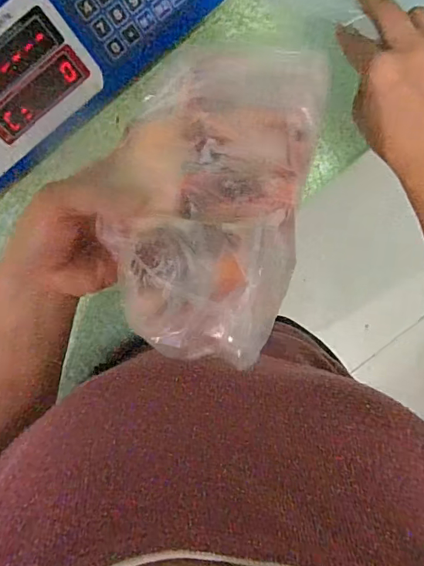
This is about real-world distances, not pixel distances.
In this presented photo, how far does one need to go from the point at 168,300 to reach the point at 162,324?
0.041ft

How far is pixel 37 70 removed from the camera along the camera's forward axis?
15.21 inches

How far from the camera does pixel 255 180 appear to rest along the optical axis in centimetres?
22.5

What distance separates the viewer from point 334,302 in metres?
1.258

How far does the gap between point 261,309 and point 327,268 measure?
1.086m

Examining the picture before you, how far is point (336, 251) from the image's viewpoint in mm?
1234

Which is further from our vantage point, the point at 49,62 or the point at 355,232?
the point at 355,232

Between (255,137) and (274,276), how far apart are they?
0.073 meters

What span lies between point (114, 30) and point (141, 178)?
8.63 inches

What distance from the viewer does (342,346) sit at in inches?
49.38

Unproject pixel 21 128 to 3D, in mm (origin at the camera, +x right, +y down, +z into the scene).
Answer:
(-172, -140, 405)

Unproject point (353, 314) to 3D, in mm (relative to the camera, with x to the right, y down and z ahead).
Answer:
(392, 88, 1236)

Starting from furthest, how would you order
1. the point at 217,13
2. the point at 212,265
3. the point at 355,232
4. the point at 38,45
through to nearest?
1. the point at 355,232
2. the point at 217,13
3. the point at 38,45
4. the point at 212,265

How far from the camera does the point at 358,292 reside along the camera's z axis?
1.226m

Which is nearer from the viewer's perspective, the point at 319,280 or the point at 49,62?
the point at 49,62

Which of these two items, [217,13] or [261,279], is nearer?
[261,279]

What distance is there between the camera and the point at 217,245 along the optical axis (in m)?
0.215

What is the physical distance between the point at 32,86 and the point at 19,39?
0.037m

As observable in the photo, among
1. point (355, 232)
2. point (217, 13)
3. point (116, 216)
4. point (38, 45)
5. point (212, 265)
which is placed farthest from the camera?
point (355, 232)

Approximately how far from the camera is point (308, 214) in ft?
4.053

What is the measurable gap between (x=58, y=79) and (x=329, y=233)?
0.958 m

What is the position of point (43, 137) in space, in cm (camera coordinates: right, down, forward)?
(-15.7, -13.6, 41.8)

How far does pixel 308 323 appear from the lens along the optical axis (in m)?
1.289
